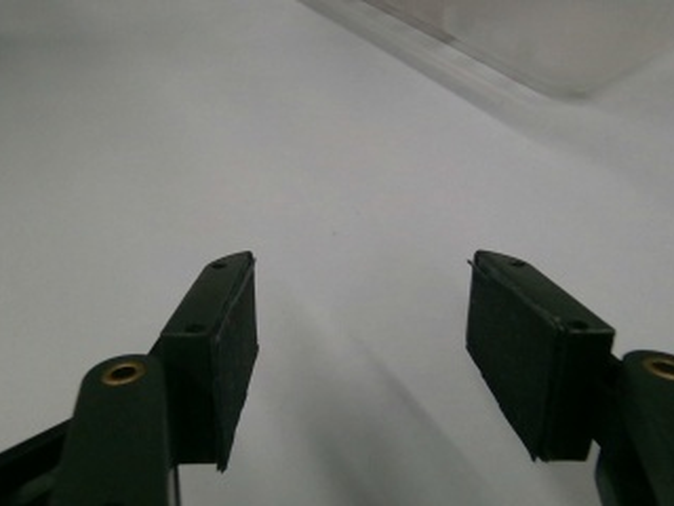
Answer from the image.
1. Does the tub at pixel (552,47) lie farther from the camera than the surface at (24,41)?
no
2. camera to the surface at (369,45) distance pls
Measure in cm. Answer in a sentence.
From the viewpoint of this photo, the surface at (369,45) is 25.2cm away.
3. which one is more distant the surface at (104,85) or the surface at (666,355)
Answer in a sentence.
Looking at the surface at (104,85) and the surface at (666,355), the one further back is the surface at (104,85).
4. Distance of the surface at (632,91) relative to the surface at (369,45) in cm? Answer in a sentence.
The distance from the surface at (369,45) to the surface at (632,91) is 13.2cm.
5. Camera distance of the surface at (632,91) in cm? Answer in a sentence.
The distance from the camera to the surface at (632,91) comes out to 21.9cm.
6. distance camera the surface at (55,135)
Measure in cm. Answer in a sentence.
The surface at (55,135) lies at roughly 20.8cm from the camera.
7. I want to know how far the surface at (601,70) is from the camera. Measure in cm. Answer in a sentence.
The surface at (601,70) lies at roughly 20.4cm from the camera.
